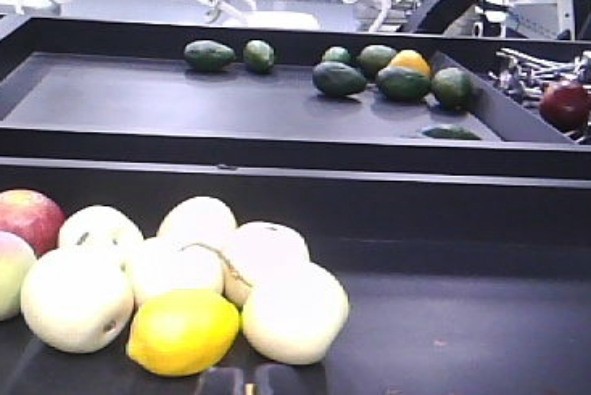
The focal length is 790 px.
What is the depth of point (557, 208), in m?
0.849
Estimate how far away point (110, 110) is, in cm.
123.1
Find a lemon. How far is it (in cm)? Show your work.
Pixel: (185, 329)
Edges: (131, 332), (237, 332)
Apparent size = 237 - 131 = 106 px
Real size ≈ 8.2 cm
Distance = focal length * real size / apparent size = 790 * 8.2 / 106 = 61.1 cm
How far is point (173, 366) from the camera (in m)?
0.589
